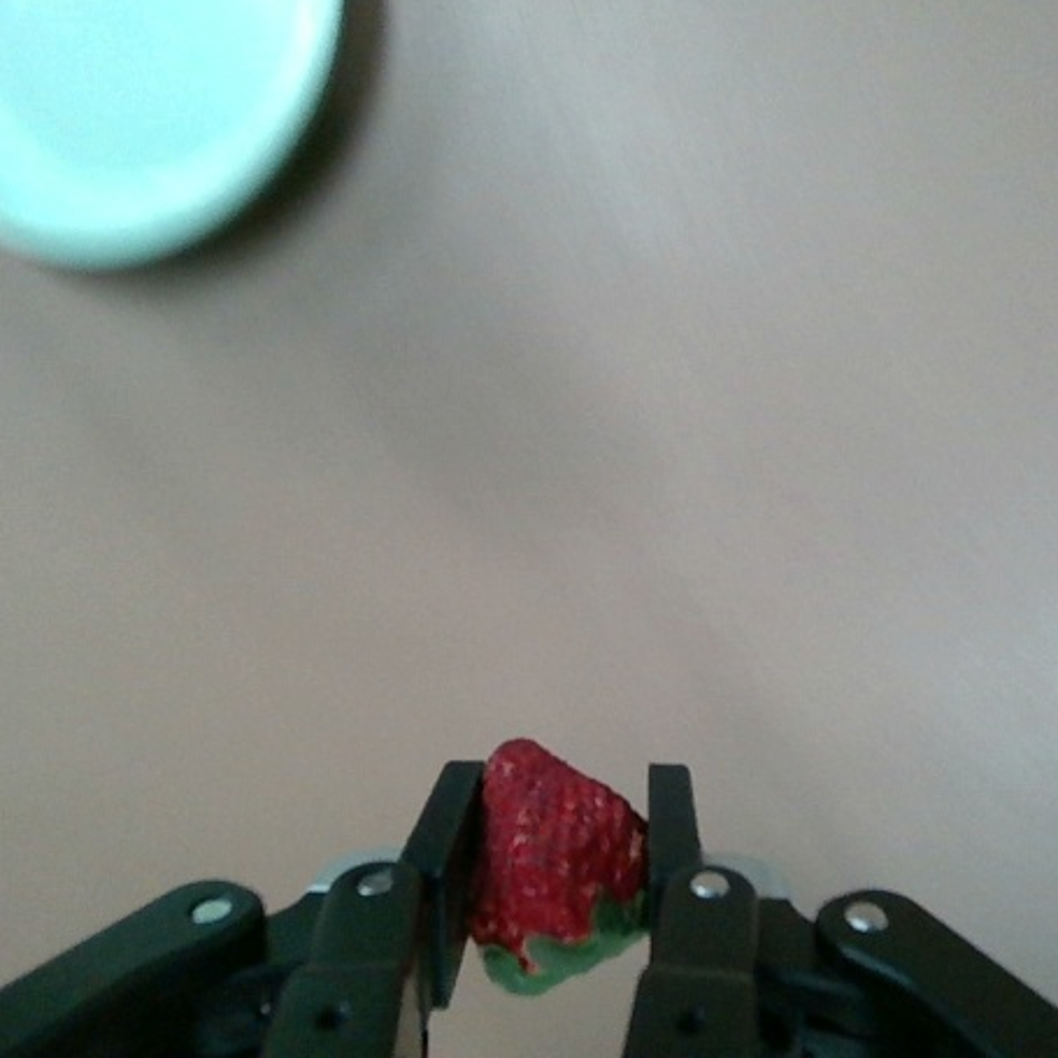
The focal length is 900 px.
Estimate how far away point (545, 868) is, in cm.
13.1
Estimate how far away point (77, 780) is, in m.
0.37
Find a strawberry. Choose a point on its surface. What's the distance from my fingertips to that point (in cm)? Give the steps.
Where the fingertips would meet: at (564, 850), depth: about 16.4 cm
Strawberry: at (547, 866), depth: about 13.1 cm
Forward = object depth - fingertip depth = 13.1 - 16.4 = -3.3 cm
Right of the fingertips: about 0.0 cm
Down from the fingertips: about -1.0 cm
Straight-line distance = sqrt(forward^2 + right^2 + down^2) = sqrt((-3.3)^2 + 0.0^2 + (-1.0)^2) = 3.4 cm
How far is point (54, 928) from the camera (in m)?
0.38
